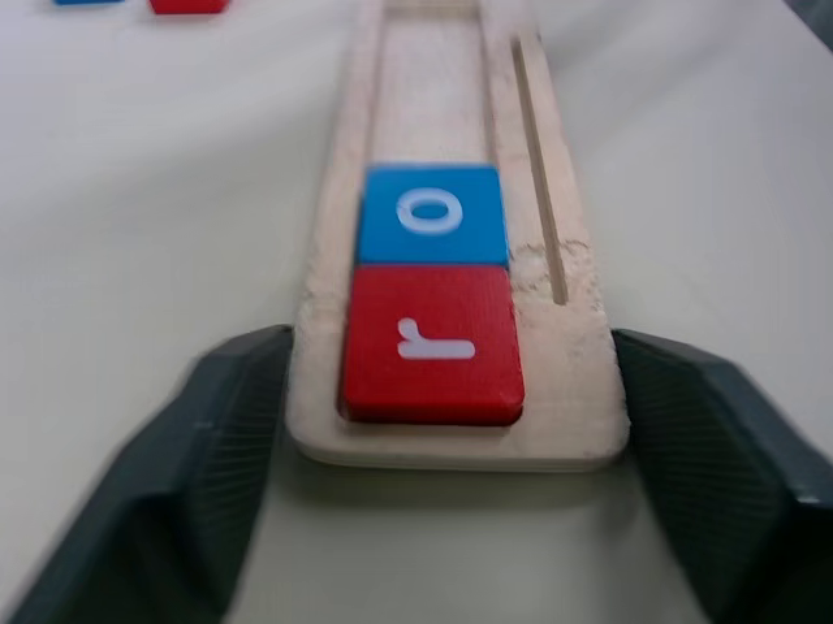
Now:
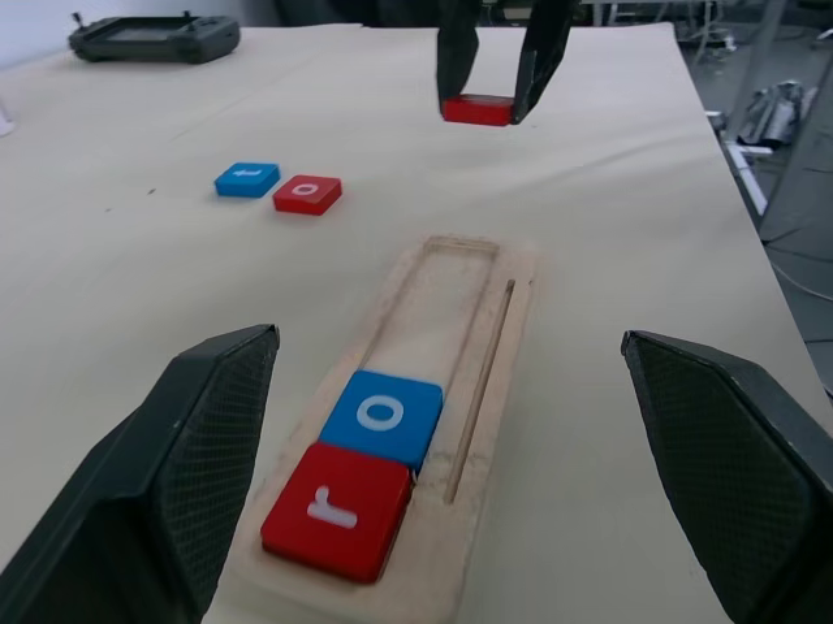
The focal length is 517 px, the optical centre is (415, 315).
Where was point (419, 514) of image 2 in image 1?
[535, 323]
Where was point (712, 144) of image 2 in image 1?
out of view
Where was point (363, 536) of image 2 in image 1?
[491, 365]
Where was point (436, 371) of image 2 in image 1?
[466, 153]
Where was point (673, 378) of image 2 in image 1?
on the gripper
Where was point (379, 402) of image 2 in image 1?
[422, 199]
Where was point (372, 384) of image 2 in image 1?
[400, 179]
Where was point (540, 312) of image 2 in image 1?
[556, 73]
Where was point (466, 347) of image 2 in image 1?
[496, 120]
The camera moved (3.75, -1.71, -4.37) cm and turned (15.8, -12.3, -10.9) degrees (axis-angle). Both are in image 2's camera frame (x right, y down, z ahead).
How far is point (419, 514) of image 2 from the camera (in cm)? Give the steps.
In image 1: (535, 323)
Lens distortion: small
With the camera's turn undone = (535, 323) rotated by (-15.8, 12.3, 10.9) degrees = (651, 514)
Shift in x = 651 - 419 = 232 px
Pixels from centre = 651 - 415 = 236 px
Depth = (focal length * move right - pixels from centre * move ahead) / shift = (517 * 3.75 - 236 * (-4.37)) / 232 = (1938.75 - (-1031.32)) / 232 = 2970.07 / 232 = 12.8 cm
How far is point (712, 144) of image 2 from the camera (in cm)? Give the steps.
In image 1: out of view, so can't triangulate
Depth ≈ 32.0 cm
